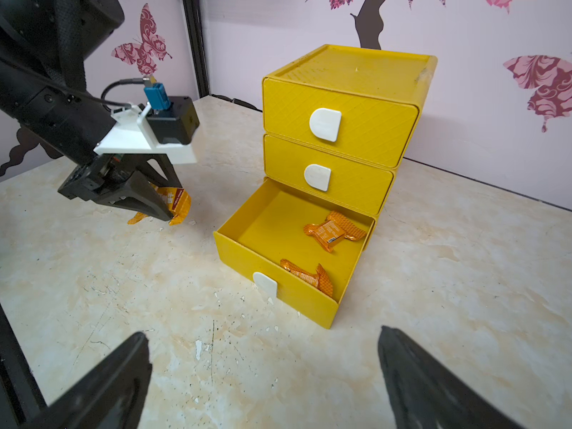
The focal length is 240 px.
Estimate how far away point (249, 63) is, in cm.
78.7
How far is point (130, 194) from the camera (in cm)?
24.2
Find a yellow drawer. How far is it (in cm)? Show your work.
Position in the image: (368, 84)
Endpoints: (271, 73), (419, 115)
Span in pixels = sqrt((419 - 271)^2 + (115 - 73)^2) = 154 px
Actual span: about 18.4 cm
Depth = focal length * actual span / span in pixels = 240 * 18.4 / 154 = 28.7 cm
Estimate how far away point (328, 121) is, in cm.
29.2
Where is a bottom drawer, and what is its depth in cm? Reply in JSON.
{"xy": [261, 237], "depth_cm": 41.7}
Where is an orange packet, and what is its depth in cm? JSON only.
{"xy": [175, 197], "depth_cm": 30.0}
